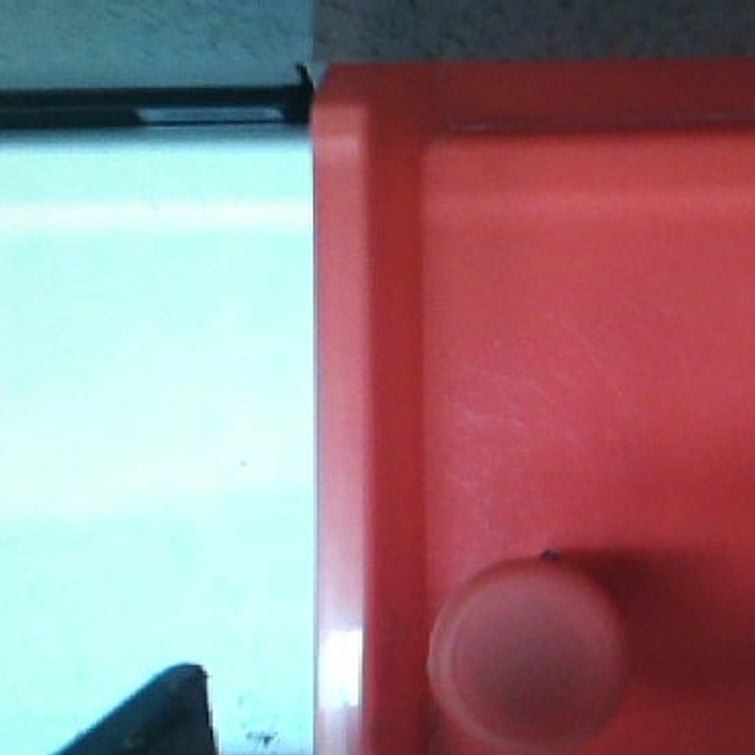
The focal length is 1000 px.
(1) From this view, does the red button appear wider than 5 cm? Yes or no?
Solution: No
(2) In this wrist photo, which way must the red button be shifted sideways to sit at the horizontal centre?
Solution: Left
